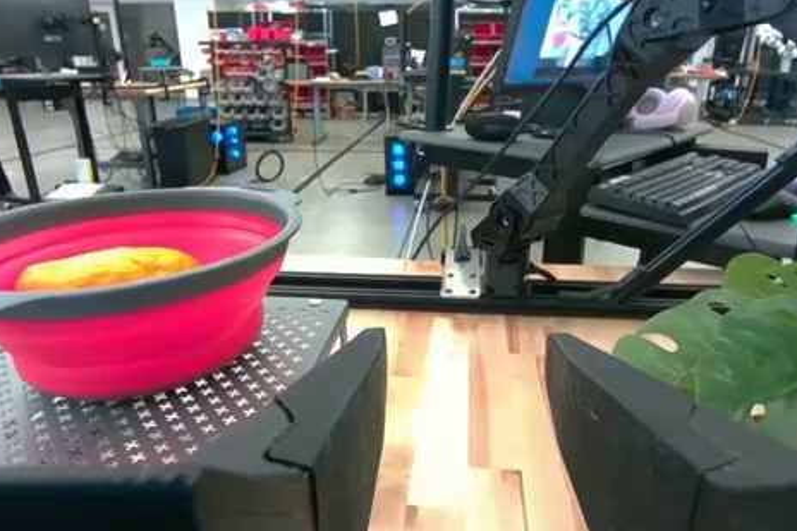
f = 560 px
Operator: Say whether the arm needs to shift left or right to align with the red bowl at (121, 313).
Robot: left
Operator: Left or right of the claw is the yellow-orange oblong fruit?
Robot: left
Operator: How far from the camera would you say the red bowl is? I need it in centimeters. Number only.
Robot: 25.4
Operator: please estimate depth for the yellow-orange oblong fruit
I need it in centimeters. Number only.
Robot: 34.3
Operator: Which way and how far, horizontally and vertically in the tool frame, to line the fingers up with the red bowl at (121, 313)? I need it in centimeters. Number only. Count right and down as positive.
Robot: [-14.7, 5.6]
